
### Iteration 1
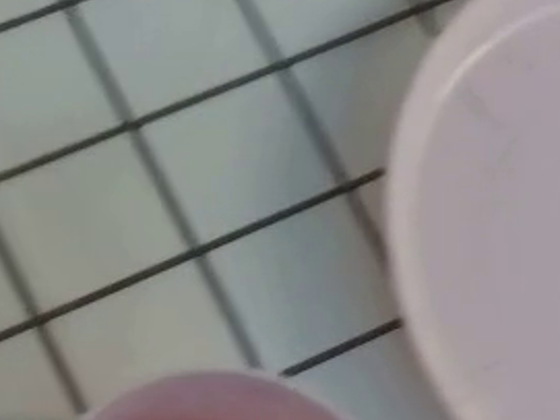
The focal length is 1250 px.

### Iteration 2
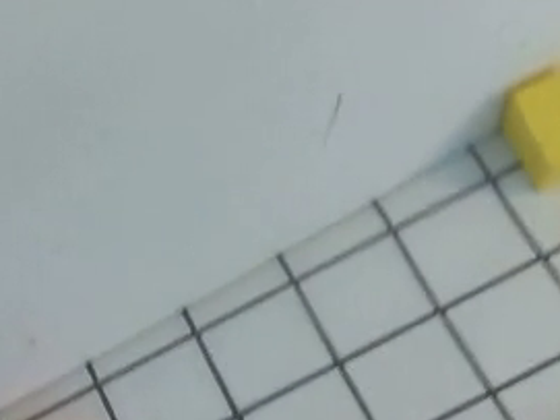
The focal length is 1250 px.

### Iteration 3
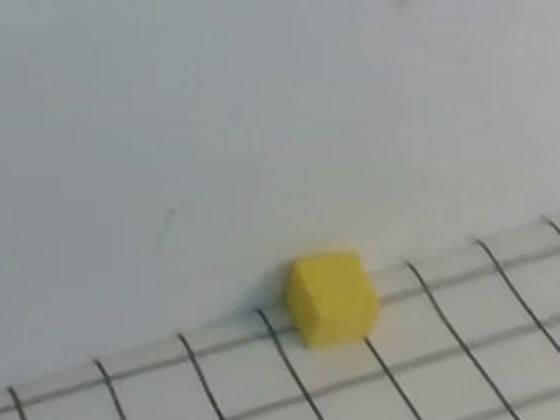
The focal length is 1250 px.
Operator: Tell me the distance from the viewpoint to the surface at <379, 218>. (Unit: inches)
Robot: approximately 27.4in
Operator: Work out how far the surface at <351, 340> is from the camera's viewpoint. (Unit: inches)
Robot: approximately 27.6in
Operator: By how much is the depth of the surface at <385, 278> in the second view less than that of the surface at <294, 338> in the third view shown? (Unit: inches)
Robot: 4.6in
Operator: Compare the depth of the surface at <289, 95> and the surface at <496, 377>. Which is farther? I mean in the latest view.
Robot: the surface at <496, 377>
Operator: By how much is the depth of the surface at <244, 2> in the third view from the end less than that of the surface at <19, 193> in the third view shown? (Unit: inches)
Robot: 6.2in
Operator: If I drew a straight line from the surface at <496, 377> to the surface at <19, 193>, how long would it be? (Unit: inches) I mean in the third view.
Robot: approximately 11.6in
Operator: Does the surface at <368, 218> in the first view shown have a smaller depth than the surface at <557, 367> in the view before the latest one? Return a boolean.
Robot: true
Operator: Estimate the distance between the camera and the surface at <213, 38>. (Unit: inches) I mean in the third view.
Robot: approximately 21.1in
